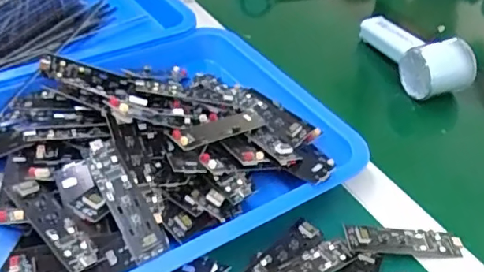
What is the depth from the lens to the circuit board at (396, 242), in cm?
38.8
